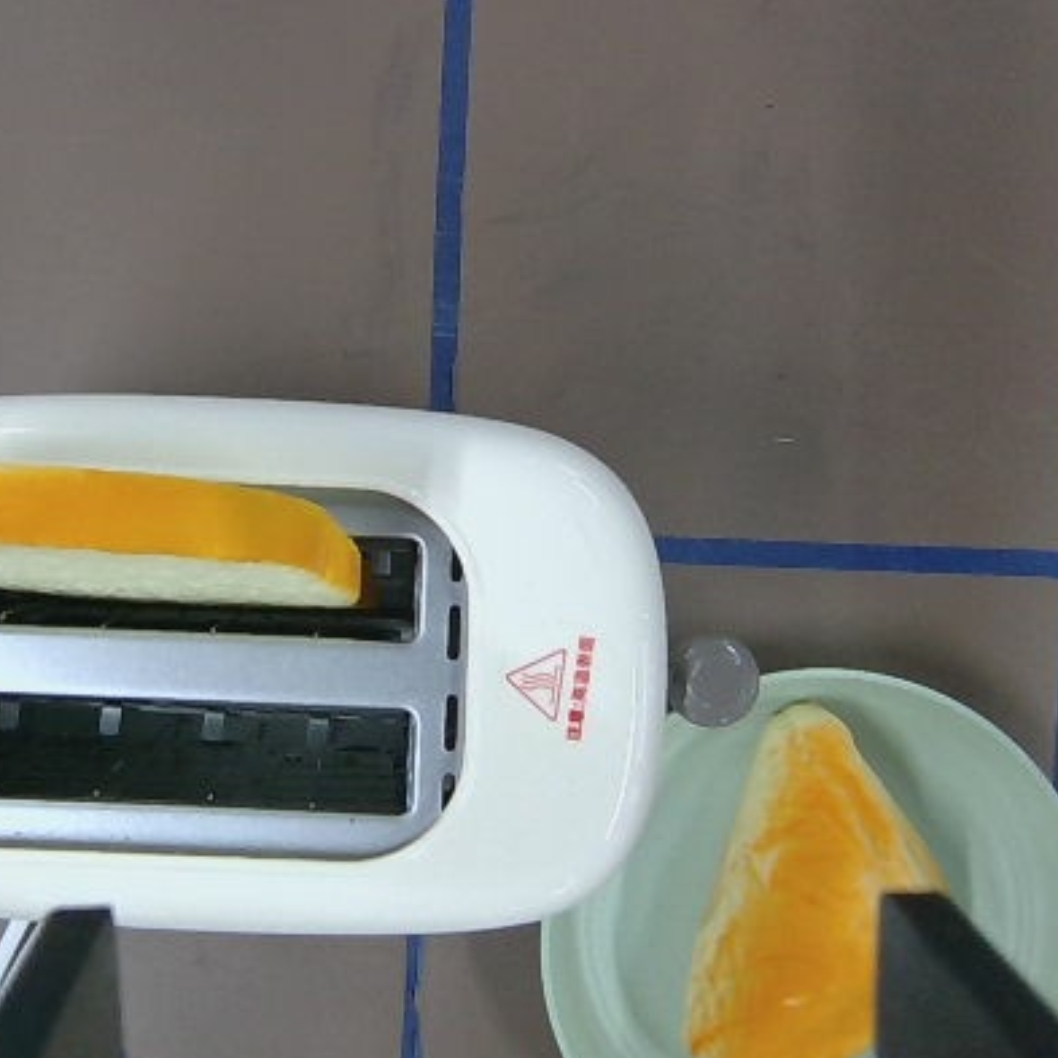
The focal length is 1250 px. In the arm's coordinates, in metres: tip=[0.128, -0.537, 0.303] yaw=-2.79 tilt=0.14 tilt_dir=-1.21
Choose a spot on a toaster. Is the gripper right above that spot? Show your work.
Toaster: pixel (424, 757)
Spot straight below the gripper: (448, 730)
Error right in the picture ≈ -0.006 m
Error up in the picture ≈ -0.007 m
Picture right, in the arm's axes = (cos(yaw), sin(yaw)) = (cos(-2.79), sin(-2.79)) = (-0.939, -0.344)
Picture up, in the arm's axes = (-sin(yaw), cos(yaw)) = (0.344, -0.939)
Move = error right * picture right + error up * picture up = -0.006 * (-0.939, -0.344) + (-0.007) * (0.344, -0.939) = (0.003, 0.009) m
New position = tip + move = (0.128, -0.537) + (0.003, 0.009) = (0.131, -0.528) m
Length of the move = sqrt(0.003^2 + 0.009^2) = 0.009 m
Lined up (within 0.02 m)? 0.009 < 0.02, so yes
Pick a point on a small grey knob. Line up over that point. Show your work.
Small grey knob: pixel (717, 677)
Spot straight below the gripper: (448, 730)
Error right in the picture ≈ 0.070 m
Error up in the picture ≈ 0.008 m
Picture right, in the arm's axes = (cos(yaw), sin(yaw)) = (cos(-2.79), sin(-2.79)) = (-0.939, -0.344)
Picture up, in the arm's axes = (-sin(yaw), cos(yaw)) = (0.344, -0.939)
Move = error right * picture right + error up * picture up = 0.070 * (-0.939, -0.344) + 0.008 * (0.344, -0.939) = (-0.063, -0.032) m
New position = tip + move = (0.128, -0.537) + (-0.063, -0.032) = (0.065, -0.569) m
Length of the move = sqrt((-0.063)^2 + (-0.032)^2) = 0.071 m
Lined up before moving (within 0.02 m)? 0.071 >= 0.02, so no
